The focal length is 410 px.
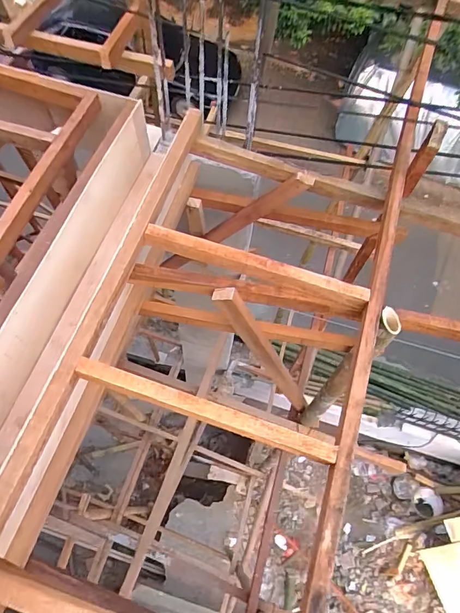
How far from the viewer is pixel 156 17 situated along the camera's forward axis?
52.20 inches

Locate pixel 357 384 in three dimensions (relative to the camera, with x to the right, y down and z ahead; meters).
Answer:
(0.309, 0.190, 0.993)

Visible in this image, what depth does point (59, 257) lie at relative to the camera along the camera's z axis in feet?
4.238

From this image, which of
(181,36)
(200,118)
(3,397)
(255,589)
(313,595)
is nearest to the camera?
(313,595)

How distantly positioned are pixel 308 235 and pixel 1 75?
1.733 m

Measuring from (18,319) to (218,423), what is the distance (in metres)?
0.604

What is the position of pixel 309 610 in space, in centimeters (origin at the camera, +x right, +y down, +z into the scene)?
(15.0, 57.5, 77.4)

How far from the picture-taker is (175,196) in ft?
5.021

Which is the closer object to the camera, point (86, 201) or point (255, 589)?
point (86, 201)

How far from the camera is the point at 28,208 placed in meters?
1.136

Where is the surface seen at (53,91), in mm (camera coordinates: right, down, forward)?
(-605, -738, 1405)

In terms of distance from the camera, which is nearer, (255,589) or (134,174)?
(134,174)

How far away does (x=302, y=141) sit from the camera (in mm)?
2646

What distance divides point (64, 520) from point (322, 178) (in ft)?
5.946

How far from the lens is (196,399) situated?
3.050 ft

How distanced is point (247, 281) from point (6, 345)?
25.69 inches

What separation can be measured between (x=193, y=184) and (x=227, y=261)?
0.603 meters

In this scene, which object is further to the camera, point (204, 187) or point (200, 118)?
point (204, 187)

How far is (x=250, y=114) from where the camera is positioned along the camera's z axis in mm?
1401

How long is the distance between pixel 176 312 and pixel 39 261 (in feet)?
1.474

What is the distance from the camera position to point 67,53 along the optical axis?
68.25 inches

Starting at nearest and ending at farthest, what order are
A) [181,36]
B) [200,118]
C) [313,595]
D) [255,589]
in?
[313,595], [200,118], [181,36], [255,589]

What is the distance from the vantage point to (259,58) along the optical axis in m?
1.192
